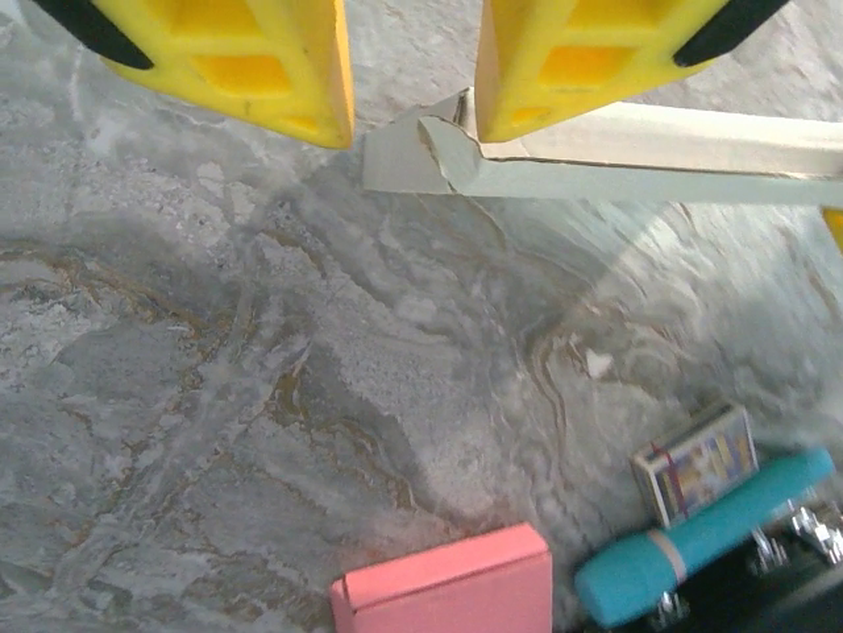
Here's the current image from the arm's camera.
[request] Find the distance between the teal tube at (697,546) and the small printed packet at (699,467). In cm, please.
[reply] 6 centimeters
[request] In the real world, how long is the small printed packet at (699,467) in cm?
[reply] 9 centimeters
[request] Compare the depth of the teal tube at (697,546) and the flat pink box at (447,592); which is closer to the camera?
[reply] The flat pink box
